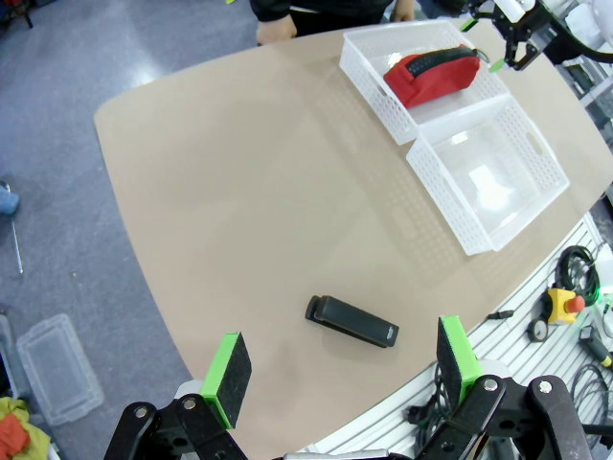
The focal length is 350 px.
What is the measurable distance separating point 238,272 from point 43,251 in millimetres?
1342

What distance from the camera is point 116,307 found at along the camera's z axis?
124.0 cm

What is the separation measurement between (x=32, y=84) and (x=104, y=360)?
1641 millimetres

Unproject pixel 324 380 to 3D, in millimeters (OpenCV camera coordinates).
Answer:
(22, 188, 425)

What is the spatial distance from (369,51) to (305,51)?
0.12 meters

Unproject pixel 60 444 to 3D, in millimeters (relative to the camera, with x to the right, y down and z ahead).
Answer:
(-1032, 871, 994)

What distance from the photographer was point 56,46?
5.073 feet

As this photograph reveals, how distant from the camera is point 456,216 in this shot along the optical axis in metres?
0.50

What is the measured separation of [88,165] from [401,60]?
1.47 m

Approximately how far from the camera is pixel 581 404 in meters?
0.62

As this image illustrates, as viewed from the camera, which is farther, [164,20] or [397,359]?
[164,20]

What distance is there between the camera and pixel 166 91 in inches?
19.90

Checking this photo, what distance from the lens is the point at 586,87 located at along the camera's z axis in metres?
2.28

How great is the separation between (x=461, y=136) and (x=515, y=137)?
135 millimetres

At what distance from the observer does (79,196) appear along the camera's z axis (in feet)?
4.38

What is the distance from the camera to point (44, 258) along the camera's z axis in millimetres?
1229

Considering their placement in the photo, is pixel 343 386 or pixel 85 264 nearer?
pixel 343 386

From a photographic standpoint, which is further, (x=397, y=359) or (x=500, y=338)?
(x=500, y=338)

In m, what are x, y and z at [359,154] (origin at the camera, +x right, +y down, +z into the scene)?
(0.083, -0.129, 0.538)

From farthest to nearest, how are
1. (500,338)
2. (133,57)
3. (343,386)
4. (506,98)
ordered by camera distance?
(133,57) → (500,338) → (506,98) → (343,386)

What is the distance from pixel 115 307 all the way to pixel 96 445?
59.9 centimetres

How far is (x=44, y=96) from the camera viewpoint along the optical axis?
4.723 feet

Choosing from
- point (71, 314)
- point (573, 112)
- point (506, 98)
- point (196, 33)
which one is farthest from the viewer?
point (196, 33)
